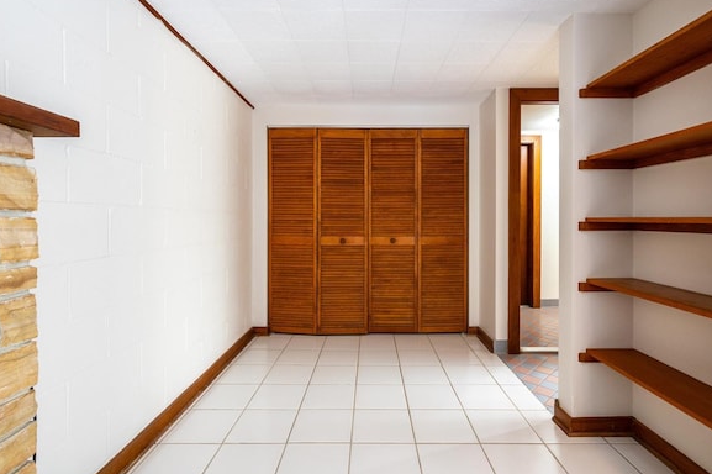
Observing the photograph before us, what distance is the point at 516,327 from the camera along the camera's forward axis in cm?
407

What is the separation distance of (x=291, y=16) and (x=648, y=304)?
2.64 meters

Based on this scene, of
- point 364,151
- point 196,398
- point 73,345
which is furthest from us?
point 364,151

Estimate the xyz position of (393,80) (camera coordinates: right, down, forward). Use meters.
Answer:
(0.33, -1.37, 3.85)

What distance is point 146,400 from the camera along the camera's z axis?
8.06 feet

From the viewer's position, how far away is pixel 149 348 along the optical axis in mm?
2496

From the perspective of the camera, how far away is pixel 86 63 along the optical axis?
1940 millimetres

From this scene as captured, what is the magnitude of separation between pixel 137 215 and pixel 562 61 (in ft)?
8.65

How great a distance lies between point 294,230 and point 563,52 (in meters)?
3.07

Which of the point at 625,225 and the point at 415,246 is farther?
the point at 415,246

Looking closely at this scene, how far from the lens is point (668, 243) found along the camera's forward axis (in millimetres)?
2241

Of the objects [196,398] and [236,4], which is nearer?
[236,4]

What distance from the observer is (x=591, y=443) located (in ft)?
8.03

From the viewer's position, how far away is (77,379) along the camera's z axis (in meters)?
1.86

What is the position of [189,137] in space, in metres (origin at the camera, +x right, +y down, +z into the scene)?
(-1.14, -0.69, 3.08)

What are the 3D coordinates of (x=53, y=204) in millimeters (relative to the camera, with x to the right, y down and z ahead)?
(-1146, -125, 1718)

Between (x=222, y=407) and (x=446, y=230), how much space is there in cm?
285

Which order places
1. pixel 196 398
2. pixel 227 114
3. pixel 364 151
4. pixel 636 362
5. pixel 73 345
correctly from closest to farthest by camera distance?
pixel 73 345, pixel 636 362, pixel 196 398, pixel 227 114, pixel 364 151

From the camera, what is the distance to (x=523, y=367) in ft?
12.2

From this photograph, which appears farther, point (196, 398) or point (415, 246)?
point (415, 246)

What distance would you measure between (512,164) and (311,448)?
2973 millimetres

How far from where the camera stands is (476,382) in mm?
3376

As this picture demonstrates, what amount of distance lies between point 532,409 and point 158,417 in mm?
2325
